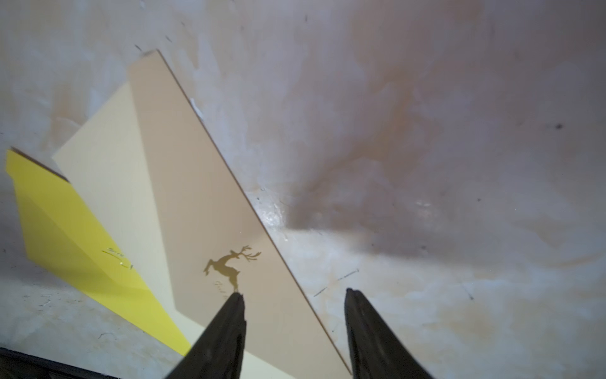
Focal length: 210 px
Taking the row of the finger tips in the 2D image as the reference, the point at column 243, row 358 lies below it.
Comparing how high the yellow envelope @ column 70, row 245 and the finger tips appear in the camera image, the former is higher.
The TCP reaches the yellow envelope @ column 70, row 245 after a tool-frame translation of 19 cm to the left, 4 cm down and 7 cm forward.
